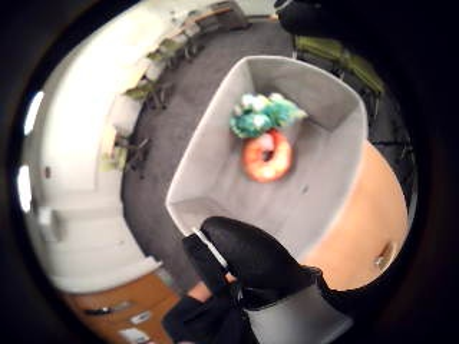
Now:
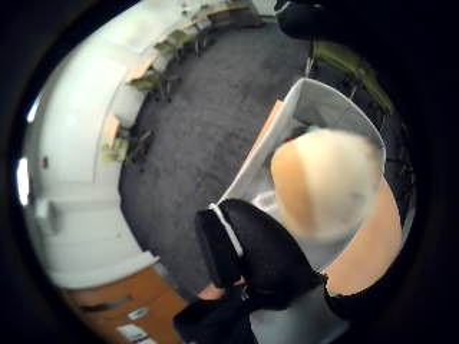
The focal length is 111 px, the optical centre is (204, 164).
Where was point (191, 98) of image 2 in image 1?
[185, 103]
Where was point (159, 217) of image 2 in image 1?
[160, 222]
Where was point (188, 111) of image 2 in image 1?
[183, 116]
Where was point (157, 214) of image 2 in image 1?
[158, 220]
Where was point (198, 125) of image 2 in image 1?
[193, 129]
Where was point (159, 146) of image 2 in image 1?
[157, 153]
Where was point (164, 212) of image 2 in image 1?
[164, 218]
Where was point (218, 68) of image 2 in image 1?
[209, 72]
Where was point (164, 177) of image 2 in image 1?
[163, 182]
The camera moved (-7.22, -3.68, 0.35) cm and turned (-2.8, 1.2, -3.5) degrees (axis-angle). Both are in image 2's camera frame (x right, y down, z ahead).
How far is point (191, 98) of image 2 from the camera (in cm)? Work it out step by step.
In image 1: (185, 103)
Lens distortion: too large to triangulate
Depth ≈ 149.8 cm
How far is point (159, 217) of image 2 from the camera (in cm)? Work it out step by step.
In image 1: (160, 222)
Lens distortion: too large to triangulate
Depth ≈ 169.4 cm
